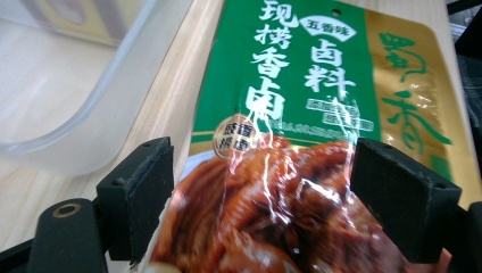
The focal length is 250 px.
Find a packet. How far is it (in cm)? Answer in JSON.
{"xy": [284, 85], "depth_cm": 15.2}
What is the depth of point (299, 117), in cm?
14.3
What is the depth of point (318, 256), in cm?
11.4
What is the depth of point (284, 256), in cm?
11.4
